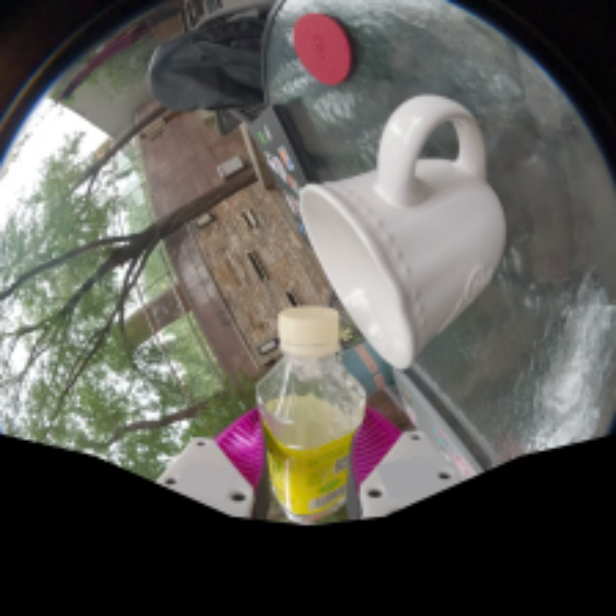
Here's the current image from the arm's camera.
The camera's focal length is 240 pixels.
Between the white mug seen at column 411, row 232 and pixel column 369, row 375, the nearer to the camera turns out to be the white mug seen at column 411, row 232.
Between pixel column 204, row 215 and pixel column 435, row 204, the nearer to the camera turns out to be pixel column 435, row 204.
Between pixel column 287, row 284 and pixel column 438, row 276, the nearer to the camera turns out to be pixel column 438, row 276.
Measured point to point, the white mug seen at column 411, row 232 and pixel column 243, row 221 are 3.94m apart.
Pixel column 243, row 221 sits 3.60m from the camera.
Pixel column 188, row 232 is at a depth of 3.55m.
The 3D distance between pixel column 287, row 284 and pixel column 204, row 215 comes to 1.84m.
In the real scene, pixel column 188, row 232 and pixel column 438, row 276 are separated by 4.24m, point to point.
